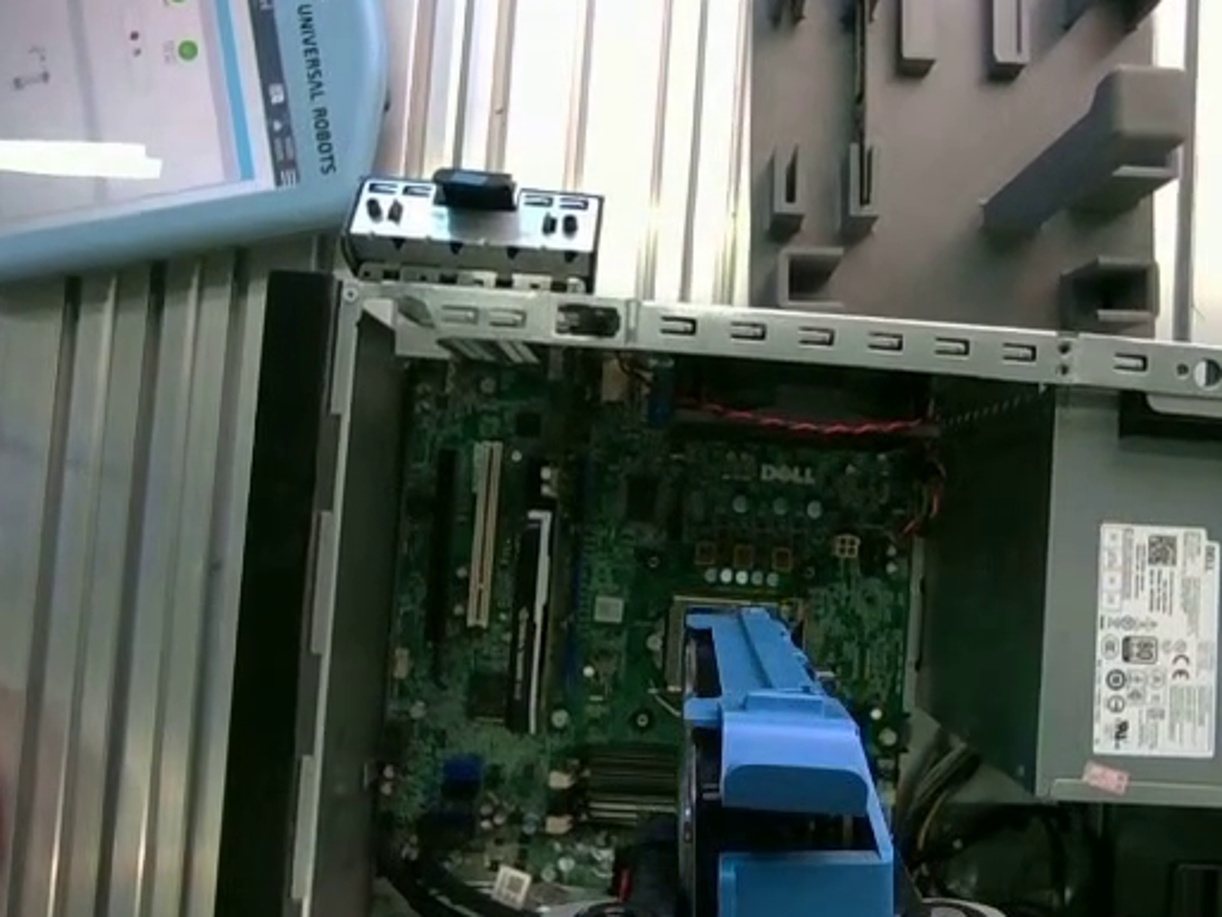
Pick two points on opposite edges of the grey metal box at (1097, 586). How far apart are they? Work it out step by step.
Physical size ≈ 13.6 cm
Opposite edges: (1090, 798), (1105, 394)
Size in pixels = sqrt((1105 - 1090)^2 + (798 - 394)^2) = 404 px
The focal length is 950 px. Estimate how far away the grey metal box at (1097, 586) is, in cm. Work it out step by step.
Depth = focal length * physical size / size in pixels = 950 * 13.6 / 404 = 32.0 cm
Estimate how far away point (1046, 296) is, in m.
0.474
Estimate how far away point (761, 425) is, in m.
0.448
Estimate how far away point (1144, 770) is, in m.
0.315
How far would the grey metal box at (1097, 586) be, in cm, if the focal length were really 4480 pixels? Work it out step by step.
Depth = focal length * physical size / size in pixels = 4480 * 13.6 / 404 = 150.8 cm
